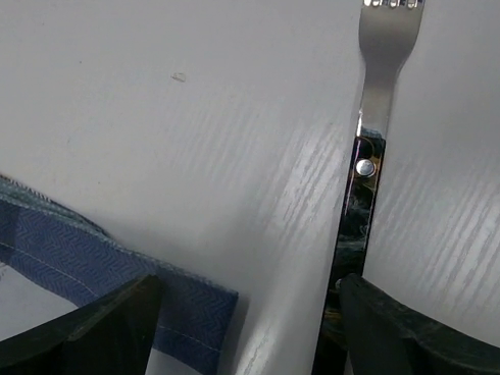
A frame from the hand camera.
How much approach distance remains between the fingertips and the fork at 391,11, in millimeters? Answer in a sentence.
The approach-axis offset between the TCP and the fork at 391,11 is 88 mm.
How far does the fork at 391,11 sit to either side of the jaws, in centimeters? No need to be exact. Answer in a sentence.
Measured sideways from the fingers, the position of the fork at 391,11 is 6 cm to the right.
